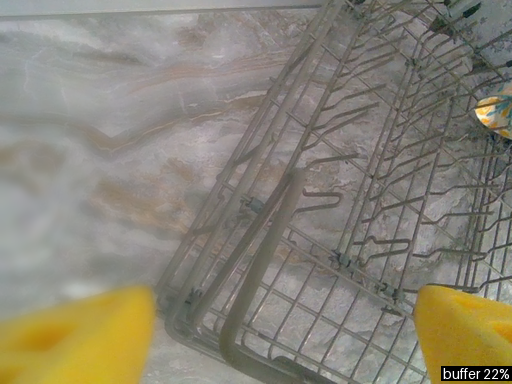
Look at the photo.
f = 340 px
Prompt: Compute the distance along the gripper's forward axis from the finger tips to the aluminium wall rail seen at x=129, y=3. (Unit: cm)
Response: Approx. 34.0 cm.

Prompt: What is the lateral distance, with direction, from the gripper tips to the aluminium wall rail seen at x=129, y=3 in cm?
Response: Left by 16.9 cm.

